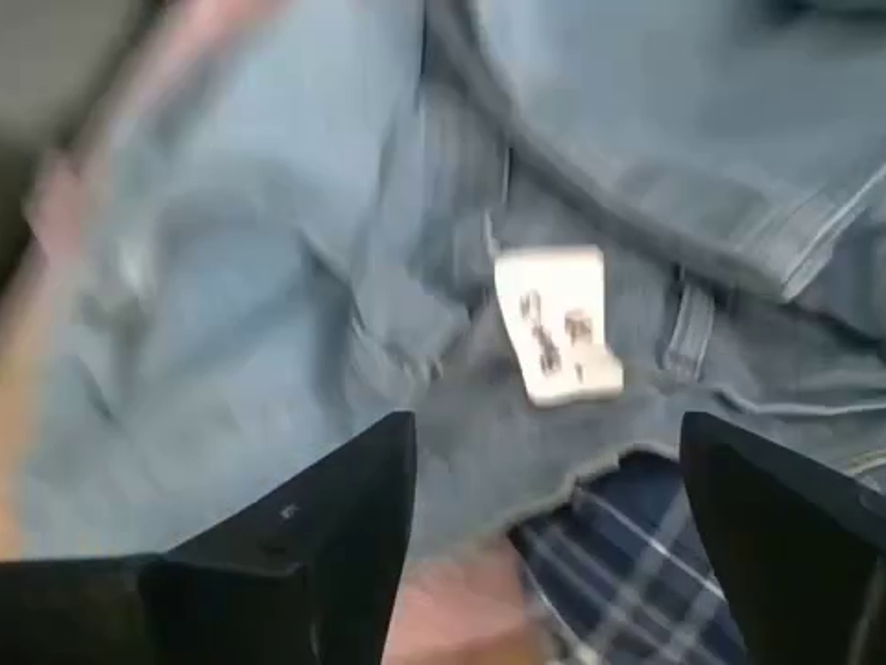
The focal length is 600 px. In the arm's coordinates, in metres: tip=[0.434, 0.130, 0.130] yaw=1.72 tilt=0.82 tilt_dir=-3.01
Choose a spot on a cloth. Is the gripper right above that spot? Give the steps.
Cloth: at (613, 555)
Going straight down, the gripper lands at: (532, 508)
Error right in the picture ≈ 0.023 m
Error up in the picture ≈ -0.013 m
Picture right, in the arm's axes = (cos(yaw), sin(yaw)) = (cos(1.72), sin(1.72)) = (-0.149, 0.989)
Picture up, in the arm's axes = (-sin(yaw), cos(yaw)) = (-0.989, -0.149)
Move = error right × picture right + error up × picture up = 0.023 × (-0.149, 0.989) + (-0.013) × (-0.989, -0.149) = (0.009, 0.025) m
Goal = tip + move = (0.434, 0.130) + (0.009, 0.025) = (0.443, 0.155) m
Distance to move = √(0.009² + 0.025²) = 0.027 m
Lined up (within 0.02 m)? 0.027 ≥ 0.02, so no
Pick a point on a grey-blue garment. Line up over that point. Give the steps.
Grey-blue garment: at (691, 135)
Going straight down, the gripper lands at: (532, 508)
Error right in the picture ≈ 0.053 m
Error up in the picture ≈ 0.115 m
Picture right, in the arm's axes = (cos(yaw), sin(yaw)) = (cos(1.72), sin(1.72)) = (-0.149, 0.989)
Picture up, in the arm's axes = (-sin(yaw), cos(yaw)) = (-0.989, -0.149)
Move = error right × picture right + error up × picture up = 0.053 × (-0.149, 0.989) + 0.115 × (-0.989, -0.149) = (-0.122, 0.035) m
Goal = tip + move = (0.434, 0.130) + (-0.122, 0.035) = (0.312, 0.165) m
Distance to move = √((-0.122)² + 0.035²) = 0.127 m
Lined up before moving (within 0.02 m)? 0.127 ≥ 0.02, so no
